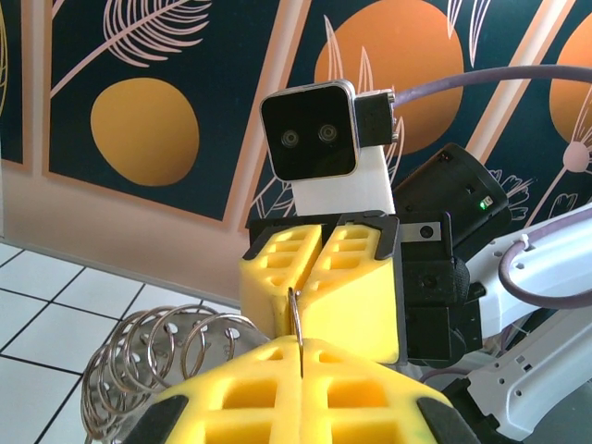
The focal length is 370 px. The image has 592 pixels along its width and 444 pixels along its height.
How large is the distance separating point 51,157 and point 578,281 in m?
0.734

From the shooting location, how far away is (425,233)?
0.576ft

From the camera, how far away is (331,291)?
0.104m

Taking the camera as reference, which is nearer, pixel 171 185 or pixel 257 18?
pixel 257 18

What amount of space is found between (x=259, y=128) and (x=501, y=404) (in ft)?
1.594

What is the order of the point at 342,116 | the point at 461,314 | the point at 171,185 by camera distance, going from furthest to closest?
the point at 171,185 > the point at 461,314 > the point at 342,116

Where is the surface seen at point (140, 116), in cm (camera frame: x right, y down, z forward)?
(-24.7, -17.3, 58.4)

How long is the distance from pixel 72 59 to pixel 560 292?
67.7cm

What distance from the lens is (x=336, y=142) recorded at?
172 millimetres

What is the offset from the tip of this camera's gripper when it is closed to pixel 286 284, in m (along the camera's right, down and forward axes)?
(-0.004, -0.016, 0.017)

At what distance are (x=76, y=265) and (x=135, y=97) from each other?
292mm

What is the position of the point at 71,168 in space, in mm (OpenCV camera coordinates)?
(-383, -95, 624)

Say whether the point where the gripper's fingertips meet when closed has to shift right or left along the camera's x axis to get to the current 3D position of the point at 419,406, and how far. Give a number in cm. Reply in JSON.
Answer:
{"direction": "right", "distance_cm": 2.0}

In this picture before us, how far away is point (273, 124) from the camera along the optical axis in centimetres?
17.4

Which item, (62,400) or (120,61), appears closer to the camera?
(62,400)

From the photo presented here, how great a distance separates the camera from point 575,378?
0.348m

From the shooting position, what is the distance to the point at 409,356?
0.167 meters

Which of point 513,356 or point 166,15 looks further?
point 166,15

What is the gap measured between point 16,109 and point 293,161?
2.034 feet

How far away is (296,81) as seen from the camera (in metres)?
0.559

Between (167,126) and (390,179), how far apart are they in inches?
14.97

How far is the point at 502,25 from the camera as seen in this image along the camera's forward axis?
0.520 m

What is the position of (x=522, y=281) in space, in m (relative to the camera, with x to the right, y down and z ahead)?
(0.174, 0.044, 0.276)

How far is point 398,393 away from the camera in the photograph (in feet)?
0.215

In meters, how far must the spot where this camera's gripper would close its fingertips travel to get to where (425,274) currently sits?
0.096

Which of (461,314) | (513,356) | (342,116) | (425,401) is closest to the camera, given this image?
(425,401)

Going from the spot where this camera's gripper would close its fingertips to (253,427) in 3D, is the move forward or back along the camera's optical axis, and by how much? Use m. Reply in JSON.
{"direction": "back", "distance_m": 0.035}
